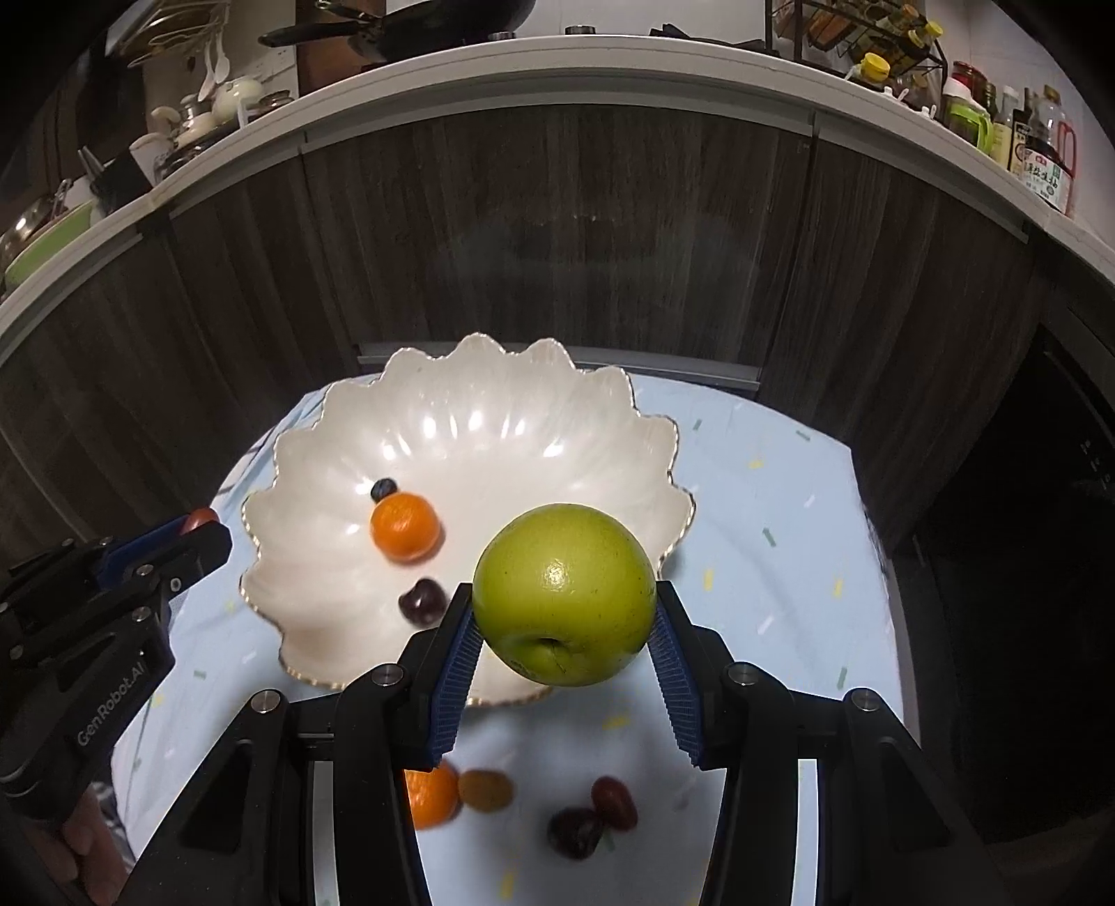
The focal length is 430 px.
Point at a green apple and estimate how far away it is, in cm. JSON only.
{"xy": [563, 586], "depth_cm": 8.9}
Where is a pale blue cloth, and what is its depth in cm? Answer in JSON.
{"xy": [775, 564], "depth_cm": 26.6}
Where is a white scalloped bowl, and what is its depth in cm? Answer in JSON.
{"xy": [489, 432], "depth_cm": 33.9}
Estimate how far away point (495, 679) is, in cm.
19.8
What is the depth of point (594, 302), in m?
0.482
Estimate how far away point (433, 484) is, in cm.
31.9
